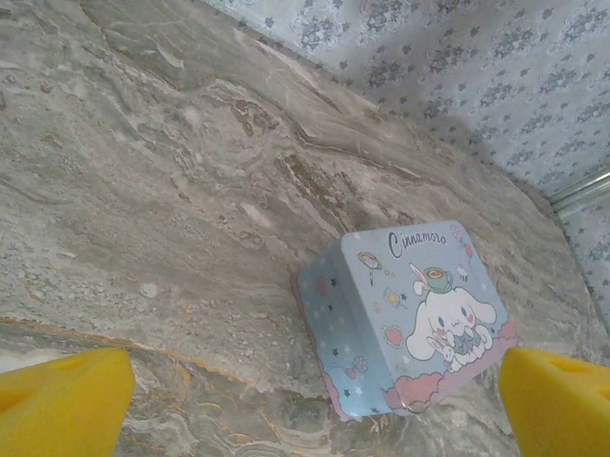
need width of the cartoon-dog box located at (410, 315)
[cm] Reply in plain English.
The cartoon-dog box located at (410, 315) is roughly 12.9 centimetres across.
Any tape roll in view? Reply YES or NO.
NO
